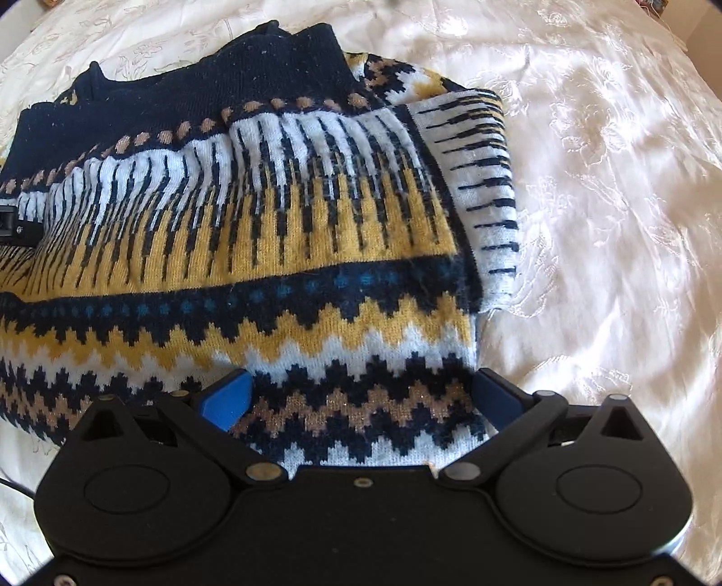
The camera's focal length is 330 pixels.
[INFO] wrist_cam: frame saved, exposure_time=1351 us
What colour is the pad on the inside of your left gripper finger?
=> The pad is blue.
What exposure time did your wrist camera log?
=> 1351 us
For this image, determine the depth of the spot at [478, 180].
=> 15.3 cm.
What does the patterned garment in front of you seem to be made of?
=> It seems to be made of knitted fabric.
Tell me the distance from the camera to the sweater at [270, 235].
=> 14.1 cm.
What is the distance between the camera and pixel [519, 352]?
=> 14.0 cm.
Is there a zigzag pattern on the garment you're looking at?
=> Yes, there is.
